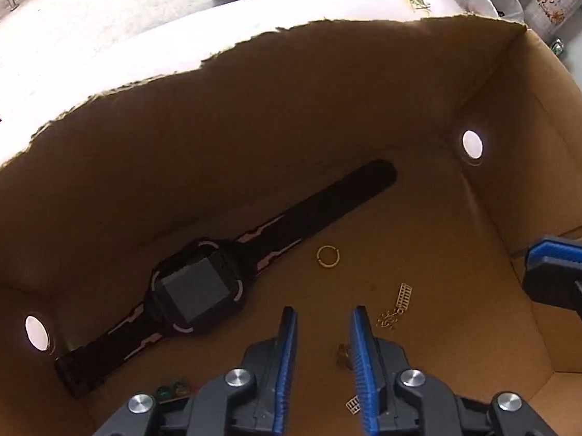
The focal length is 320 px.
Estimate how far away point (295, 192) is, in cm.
17.5
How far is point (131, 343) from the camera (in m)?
0.138
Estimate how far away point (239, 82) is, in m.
0.084
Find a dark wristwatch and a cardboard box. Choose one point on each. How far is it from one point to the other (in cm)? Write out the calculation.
Dark wristwatch: at (196, 287), depth ~ 14.1 cm
Cardboard box: at (53, 222), depth ~ 8.6 cm
Gap in the image plane ~ 4.9 cm
Depth gap = 14.1 - 8.6 = 5.5 cm
Straight-line distance = sqrt(gap in the image plane**2 + depth gap**2) = sqrt(4.9**2 + 5.5**2) = 7.4 cm
